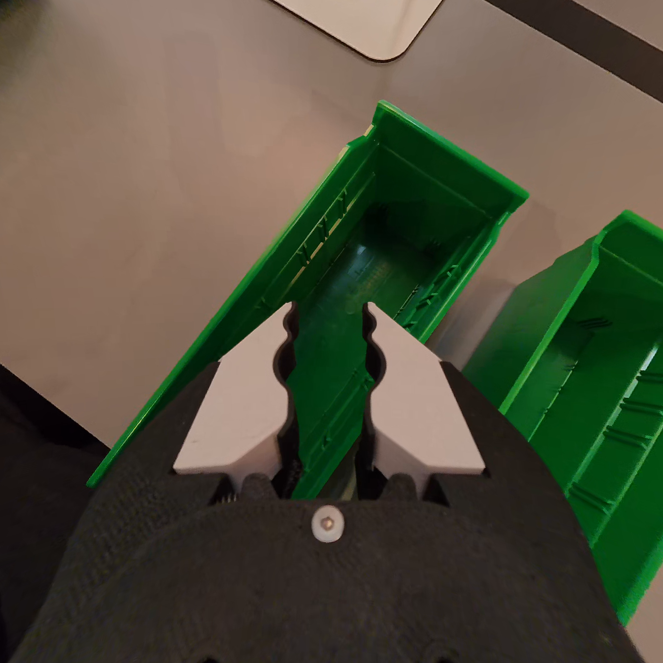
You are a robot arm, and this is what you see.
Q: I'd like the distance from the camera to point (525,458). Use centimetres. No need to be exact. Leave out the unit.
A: 6
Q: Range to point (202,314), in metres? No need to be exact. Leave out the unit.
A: 0.26
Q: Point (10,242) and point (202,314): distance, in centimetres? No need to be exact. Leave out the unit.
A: 21
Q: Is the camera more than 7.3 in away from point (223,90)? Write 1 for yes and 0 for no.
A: 1
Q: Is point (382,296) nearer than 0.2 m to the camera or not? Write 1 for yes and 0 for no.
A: 0
